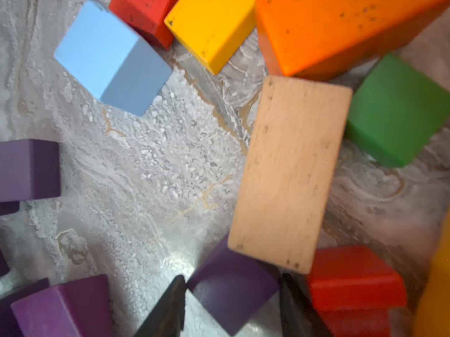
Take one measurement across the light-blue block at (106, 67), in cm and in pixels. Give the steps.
Real span ≈ 3.0 cm
Edges: (88, 90), (135, 32)
Span in the image = √((135 - 88)² + (90 - 32)²) = 75 px
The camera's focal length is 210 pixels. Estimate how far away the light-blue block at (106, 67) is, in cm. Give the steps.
Distance from the camera = focal length × real span / span in the image = 210 × 3.0 / 75 = 8.4 cm
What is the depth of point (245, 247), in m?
0.074
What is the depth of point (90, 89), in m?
0.086
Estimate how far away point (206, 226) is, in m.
0.107
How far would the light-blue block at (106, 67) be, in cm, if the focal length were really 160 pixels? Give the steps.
Distance from the camera = focal length × real span / span in the image = 160 × 3.0 / 75 = 6.4 cm
